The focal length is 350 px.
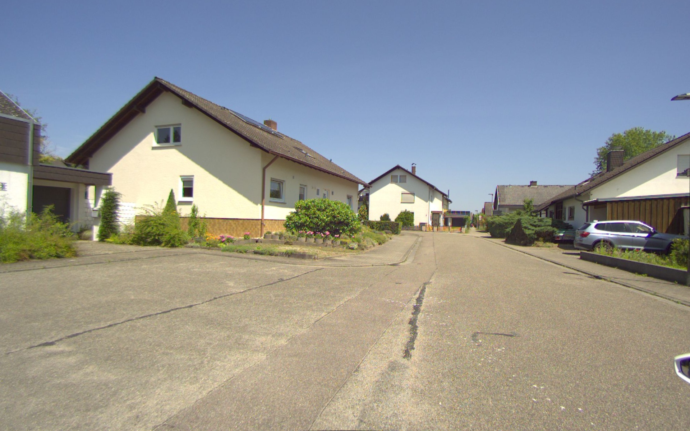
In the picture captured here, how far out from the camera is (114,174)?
66.1 feet

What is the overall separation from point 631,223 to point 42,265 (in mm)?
23087

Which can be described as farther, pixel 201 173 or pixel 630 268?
pixel 201 173

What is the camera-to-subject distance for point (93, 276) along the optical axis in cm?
691

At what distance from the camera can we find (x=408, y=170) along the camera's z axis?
53544 mm

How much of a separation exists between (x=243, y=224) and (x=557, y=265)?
13196 millimetres

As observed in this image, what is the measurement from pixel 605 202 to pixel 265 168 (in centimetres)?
1837

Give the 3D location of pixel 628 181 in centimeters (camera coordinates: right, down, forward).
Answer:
(1733, -216, 2182)

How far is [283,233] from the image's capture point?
16.2 m

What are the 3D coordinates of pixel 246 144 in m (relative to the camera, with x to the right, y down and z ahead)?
(-4.86, -3.39, 17.02)

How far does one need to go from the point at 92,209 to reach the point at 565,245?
82.9 feet

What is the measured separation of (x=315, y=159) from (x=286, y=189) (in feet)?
11.7

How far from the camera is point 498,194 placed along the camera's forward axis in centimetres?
5213

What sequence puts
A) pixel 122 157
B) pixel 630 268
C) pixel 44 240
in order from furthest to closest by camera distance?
pixel 122 157, pixel 630 268, pixel 44 240

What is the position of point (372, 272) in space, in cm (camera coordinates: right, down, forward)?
(63, 134, 903)

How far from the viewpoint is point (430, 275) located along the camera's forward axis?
8904 millimetres

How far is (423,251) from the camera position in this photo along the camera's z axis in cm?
1573

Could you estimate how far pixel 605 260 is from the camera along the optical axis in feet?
44.1

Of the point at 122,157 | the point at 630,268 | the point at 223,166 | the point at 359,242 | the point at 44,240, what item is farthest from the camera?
the point at 122,157

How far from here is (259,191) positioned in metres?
16.8

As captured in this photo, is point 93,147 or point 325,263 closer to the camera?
point 325,263

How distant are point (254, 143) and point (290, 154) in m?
1.80
